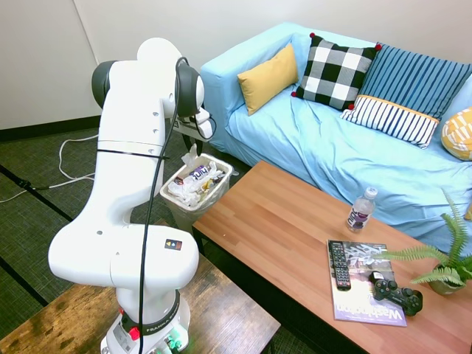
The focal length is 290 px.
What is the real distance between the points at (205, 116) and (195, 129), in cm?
6.9
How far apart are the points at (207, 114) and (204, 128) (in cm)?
5.4
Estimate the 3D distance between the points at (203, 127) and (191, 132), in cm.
8.3
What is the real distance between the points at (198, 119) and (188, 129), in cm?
10.0
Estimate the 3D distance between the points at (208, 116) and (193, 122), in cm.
6.1
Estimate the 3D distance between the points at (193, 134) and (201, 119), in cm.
9.4
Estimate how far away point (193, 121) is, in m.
1.050
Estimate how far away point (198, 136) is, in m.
1.107
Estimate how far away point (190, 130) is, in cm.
112.1
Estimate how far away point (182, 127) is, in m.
1.142
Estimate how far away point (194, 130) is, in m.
1.103
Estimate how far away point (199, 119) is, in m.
1.042
